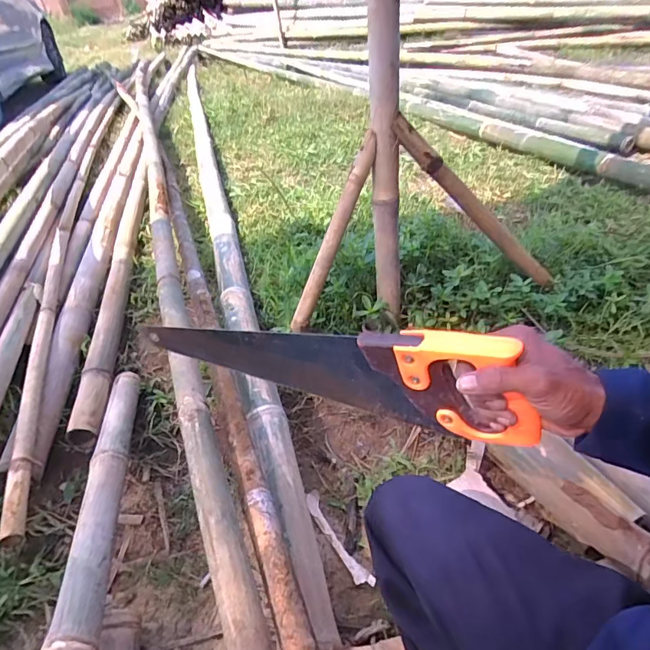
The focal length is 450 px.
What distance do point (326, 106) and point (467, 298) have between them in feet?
5.859

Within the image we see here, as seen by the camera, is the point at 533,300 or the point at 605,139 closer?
the point at 533,300

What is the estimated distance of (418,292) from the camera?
1091mm

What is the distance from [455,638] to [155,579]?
0.526 meters

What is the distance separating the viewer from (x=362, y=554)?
74.4 centimetres

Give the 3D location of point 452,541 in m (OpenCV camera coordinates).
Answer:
(0.137, 0.232, 0.480)

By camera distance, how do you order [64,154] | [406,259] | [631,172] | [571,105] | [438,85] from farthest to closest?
[438,85], [64,154], [571,105], [631,172], [406,259]

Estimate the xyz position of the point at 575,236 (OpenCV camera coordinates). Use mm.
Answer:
(664, -235, 1186)

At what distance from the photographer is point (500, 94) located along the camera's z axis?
6.505 feet

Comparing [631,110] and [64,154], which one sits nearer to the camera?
[631,110]

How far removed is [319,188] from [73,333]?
96.6 cm

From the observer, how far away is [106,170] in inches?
87.06

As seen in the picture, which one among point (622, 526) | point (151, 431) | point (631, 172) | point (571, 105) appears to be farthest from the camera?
point (571, 105)

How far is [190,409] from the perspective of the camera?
2.390 ft

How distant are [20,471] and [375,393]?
2.270 feet

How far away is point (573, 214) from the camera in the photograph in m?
1.301

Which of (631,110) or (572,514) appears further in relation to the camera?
(631,110)

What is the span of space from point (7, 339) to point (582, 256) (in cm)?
142.6

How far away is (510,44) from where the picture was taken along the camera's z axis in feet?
7.707

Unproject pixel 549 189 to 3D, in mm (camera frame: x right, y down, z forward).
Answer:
(720, -435, 1436)

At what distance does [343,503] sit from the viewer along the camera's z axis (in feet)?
2.675

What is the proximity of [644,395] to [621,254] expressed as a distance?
3.210 ft

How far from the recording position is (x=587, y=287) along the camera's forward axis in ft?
3.389
